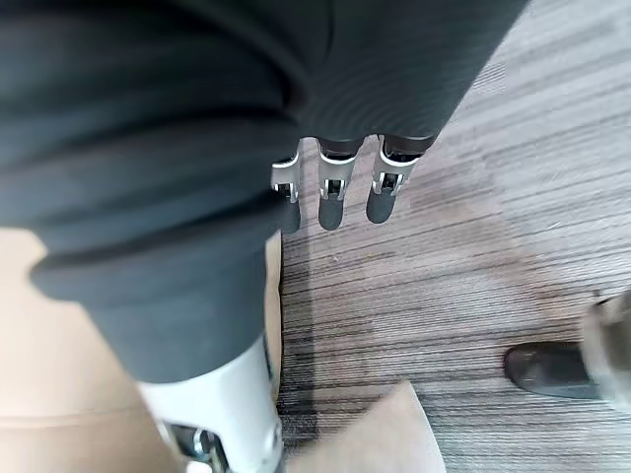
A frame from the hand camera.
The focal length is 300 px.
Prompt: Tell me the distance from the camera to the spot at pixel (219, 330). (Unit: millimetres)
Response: 74

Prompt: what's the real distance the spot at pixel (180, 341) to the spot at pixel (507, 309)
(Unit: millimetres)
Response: 514

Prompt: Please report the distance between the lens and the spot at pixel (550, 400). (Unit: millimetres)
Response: 411

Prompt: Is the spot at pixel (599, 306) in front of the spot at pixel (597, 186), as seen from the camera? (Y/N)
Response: Y.

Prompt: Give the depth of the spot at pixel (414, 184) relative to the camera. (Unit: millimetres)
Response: 562

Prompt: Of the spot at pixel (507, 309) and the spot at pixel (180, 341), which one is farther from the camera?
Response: spot at pixel (507, 309)

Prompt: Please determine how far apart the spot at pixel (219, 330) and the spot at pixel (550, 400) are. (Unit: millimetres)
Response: 530

